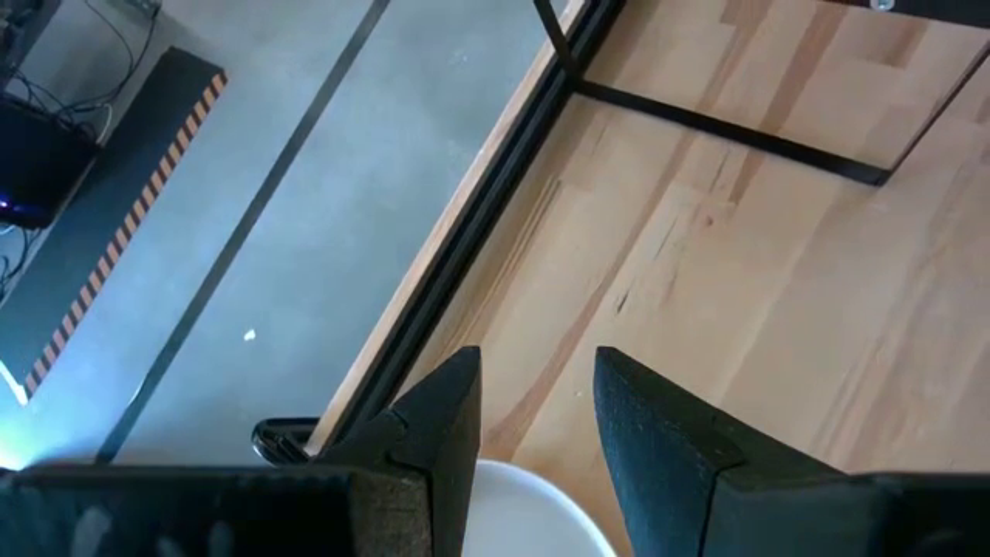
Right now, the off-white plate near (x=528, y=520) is 23.2 cm from the gripper tips.
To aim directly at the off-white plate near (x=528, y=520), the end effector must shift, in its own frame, down.
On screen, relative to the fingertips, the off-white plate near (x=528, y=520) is lower.
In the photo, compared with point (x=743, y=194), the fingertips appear lower.
